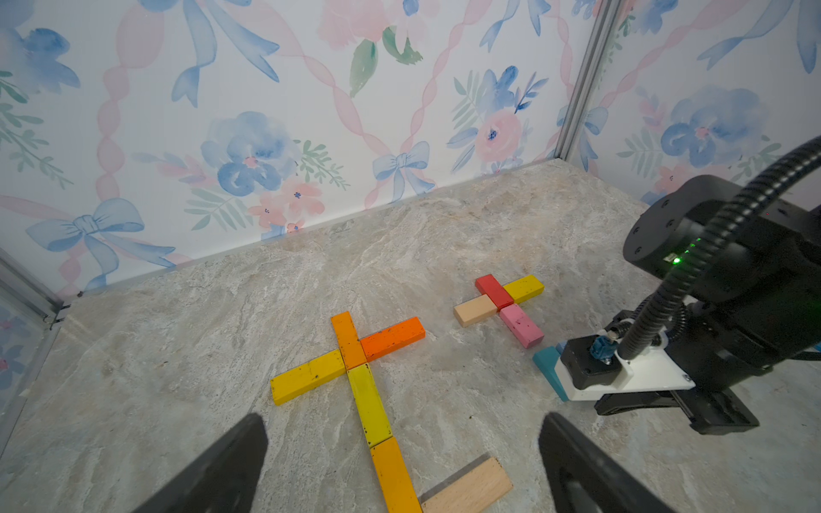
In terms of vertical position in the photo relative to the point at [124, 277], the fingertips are further down.
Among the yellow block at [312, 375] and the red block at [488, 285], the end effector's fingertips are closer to the yellow block.
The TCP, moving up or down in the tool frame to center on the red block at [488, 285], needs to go 15.7 cm down.
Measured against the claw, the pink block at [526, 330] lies right.
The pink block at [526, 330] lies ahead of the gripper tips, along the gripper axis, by 25.7 cm.
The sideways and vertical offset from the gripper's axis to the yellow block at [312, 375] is 11.7 cm left and 19.8 cm down.
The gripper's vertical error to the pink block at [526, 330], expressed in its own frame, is 17.8 cm down.
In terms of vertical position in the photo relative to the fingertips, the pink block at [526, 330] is further up.
